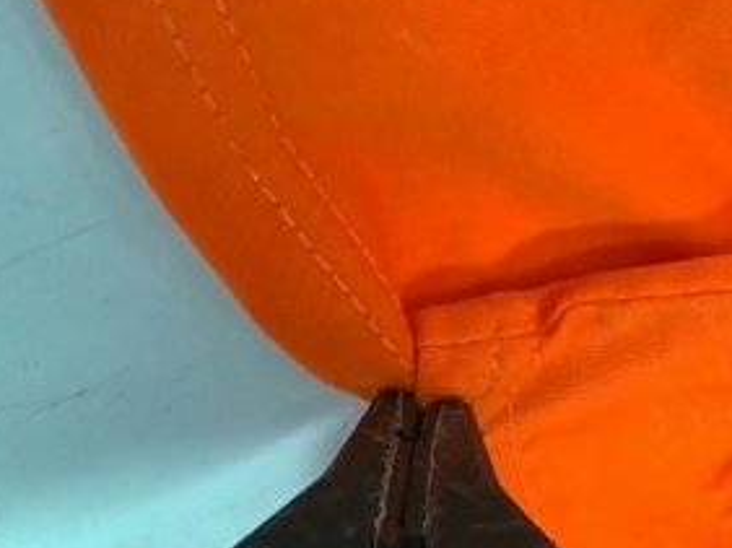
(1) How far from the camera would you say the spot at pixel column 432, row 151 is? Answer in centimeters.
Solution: about 14.1 cm
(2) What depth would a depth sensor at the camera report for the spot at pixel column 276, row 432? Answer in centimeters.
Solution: about 16.3 cm
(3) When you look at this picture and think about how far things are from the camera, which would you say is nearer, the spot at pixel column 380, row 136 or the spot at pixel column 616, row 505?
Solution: the spot at pixel column 380, row 136
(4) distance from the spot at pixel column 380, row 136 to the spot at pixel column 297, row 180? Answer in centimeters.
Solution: about 1.3 cm
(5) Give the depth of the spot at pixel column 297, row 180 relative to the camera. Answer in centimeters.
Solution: about 14.0 cm
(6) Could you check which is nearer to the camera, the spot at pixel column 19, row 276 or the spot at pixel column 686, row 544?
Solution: the spot at pixel column 19, row 276
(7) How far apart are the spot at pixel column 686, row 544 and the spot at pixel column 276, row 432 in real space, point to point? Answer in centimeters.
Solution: about 7.9 cm
